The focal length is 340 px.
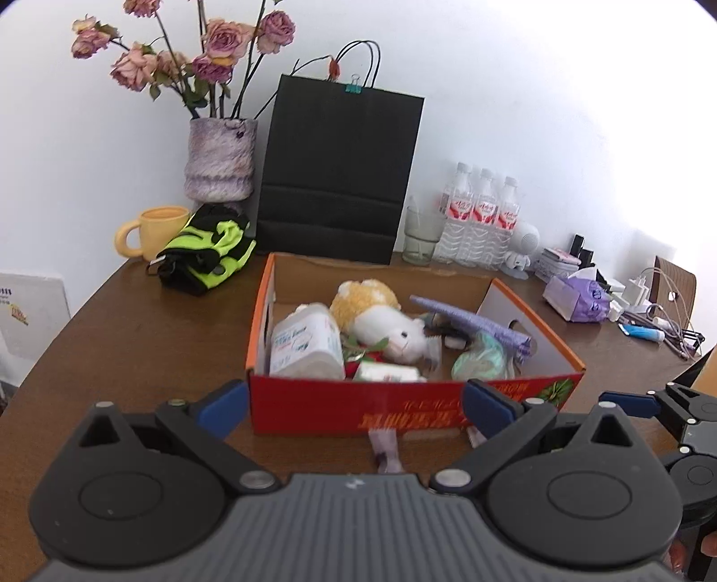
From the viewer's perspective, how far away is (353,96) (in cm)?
49.1

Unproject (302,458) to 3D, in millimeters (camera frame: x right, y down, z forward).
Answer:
(-42, 124, 241)

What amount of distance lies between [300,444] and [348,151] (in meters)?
0.462

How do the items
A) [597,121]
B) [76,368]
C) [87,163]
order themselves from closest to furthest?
[76,368] → [87,163] → [597,121]

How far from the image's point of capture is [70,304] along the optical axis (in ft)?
2.216

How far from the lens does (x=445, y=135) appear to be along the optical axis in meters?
0.634

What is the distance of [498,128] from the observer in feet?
2.083

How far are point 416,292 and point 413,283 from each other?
0.052 feet

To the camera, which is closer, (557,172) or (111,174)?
(111,174)

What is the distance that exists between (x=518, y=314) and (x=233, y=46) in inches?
21.25

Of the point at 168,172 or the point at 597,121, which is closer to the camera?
the point at 168,172

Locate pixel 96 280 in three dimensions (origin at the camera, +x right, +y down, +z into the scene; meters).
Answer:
(-0.664, -0.050, 0.664)

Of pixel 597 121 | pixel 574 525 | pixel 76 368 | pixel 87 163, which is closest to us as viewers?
pixel 574 525

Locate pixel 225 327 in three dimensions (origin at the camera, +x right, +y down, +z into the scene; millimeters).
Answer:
(-155, 32, 375)

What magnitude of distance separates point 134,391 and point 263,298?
0.158 m

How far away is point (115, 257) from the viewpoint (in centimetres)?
64.8

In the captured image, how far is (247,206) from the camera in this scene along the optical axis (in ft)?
1.925

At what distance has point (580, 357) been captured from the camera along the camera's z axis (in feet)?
1.483

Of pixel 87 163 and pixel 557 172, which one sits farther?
pixel 557 172

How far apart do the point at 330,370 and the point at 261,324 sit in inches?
2.85

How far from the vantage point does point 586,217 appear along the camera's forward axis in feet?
2.535

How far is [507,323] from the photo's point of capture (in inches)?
17.12

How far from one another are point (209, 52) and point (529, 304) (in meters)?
0.702
